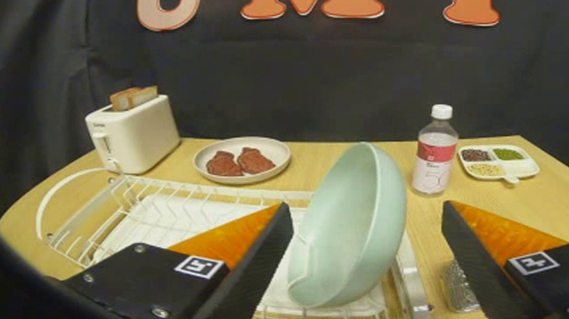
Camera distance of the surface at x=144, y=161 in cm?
~59.1 cm
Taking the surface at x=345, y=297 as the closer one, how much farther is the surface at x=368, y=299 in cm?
~9.7 cm
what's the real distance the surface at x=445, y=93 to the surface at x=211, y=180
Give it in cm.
~58.1 cm
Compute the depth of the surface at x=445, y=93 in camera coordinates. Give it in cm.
~61.2 cm
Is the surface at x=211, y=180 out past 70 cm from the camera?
Nope
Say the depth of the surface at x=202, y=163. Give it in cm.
~60.3 cm
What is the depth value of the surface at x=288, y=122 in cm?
~73.9 cm
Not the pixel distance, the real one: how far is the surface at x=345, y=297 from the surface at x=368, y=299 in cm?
~12.6 cm
